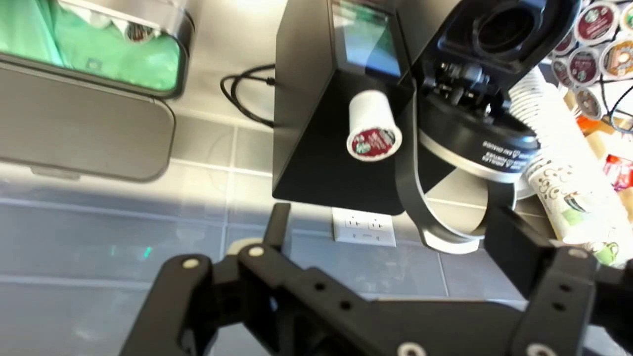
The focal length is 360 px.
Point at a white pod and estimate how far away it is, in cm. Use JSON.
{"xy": [373, 123], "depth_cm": 29.2}
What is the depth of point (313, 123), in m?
0.359
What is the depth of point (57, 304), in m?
0.430
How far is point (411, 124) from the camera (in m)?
0.340
